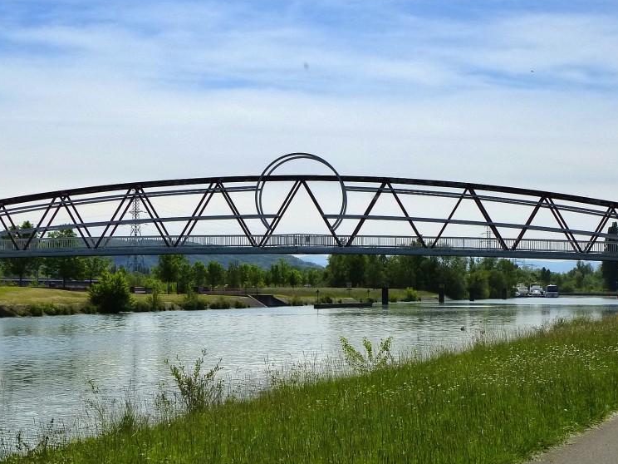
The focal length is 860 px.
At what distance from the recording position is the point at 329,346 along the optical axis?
1921 inches

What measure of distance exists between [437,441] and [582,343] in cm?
1466

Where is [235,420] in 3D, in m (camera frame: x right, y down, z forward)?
(-1.50, 3.84, 17.64)

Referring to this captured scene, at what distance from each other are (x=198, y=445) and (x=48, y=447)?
10.5ft

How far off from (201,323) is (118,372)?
4288 cm

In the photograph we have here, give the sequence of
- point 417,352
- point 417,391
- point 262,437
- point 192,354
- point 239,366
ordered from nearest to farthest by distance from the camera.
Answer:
1. point 262,437
2. point 417,391
3. point 417,352
4. point 239,366
5. point 192,354

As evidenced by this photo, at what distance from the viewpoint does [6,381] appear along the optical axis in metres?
33.4

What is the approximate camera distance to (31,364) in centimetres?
4037

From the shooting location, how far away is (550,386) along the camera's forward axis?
1754cm

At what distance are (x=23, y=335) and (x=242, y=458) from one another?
174ft

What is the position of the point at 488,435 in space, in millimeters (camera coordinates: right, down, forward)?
(2727, 3096, 13151)

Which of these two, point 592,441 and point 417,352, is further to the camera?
point 417,352

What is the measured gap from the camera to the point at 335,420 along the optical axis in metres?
15.7

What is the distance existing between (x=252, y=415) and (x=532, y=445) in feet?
23.4

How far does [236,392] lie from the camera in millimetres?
25393

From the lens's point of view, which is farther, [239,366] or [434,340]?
[434,340]

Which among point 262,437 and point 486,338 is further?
point 486,338

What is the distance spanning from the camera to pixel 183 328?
7149 cm

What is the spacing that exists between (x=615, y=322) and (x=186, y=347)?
25871 millimetres

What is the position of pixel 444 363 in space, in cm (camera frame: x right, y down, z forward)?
(408, 396, 2595)

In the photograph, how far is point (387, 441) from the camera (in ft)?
43.4

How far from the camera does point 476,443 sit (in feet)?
41.2

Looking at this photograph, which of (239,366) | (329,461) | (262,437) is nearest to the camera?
(329,461)
